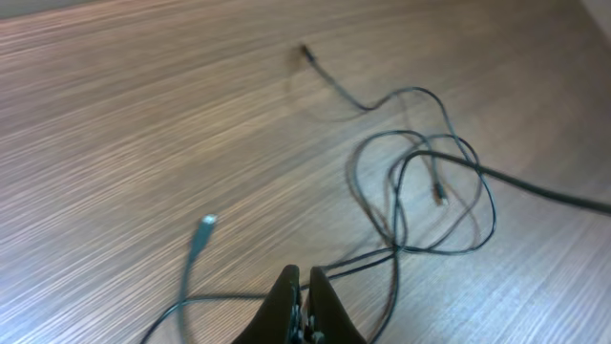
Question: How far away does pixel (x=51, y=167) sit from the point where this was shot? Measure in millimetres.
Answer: Approximately 240 millimetres.

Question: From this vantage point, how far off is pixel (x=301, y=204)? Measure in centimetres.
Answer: Depth: 30.3 centimetres.

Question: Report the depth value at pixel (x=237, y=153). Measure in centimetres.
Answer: Pixel (x=237, y=153) sits about 29.5 centimetres away.

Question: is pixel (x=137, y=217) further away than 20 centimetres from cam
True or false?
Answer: True.

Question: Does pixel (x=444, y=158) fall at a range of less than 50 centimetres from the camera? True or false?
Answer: True.

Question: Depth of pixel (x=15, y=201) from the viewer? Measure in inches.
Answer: Roughly 8.9 inches from the viewpoint.

